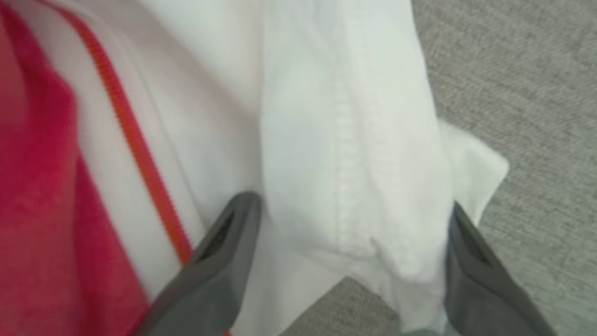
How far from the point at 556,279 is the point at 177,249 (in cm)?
9.0

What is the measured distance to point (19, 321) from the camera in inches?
3.65

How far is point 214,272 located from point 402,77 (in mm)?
55

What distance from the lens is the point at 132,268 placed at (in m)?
0.099

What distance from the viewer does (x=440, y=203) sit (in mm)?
89

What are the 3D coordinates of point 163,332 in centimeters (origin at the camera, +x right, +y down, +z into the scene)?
(-2.2, 2.7, 7.1)

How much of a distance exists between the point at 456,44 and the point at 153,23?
0.217 ft

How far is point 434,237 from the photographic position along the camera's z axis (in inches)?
3.44

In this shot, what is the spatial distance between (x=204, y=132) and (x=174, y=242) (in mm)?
26

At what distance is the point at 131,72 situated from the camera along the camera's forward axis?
9.6 centimetres

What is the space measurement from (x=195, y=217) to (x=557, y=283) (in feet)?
0.289

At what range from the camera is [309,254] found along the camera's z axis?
0.323 ft

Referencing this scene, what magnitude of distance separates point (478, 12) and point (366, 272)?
0.065 meters

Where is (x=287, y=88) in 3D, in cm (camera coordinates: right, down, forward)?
(-0.2, -1.6, 8.8)

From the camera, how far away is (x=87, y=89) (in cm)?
9.6

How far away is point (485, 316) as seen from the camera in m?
0.072

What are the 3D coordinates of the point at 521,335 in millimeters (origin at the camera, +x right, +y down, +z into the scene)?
(36, 27, 66)

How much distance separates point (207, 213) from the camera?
0.100 m
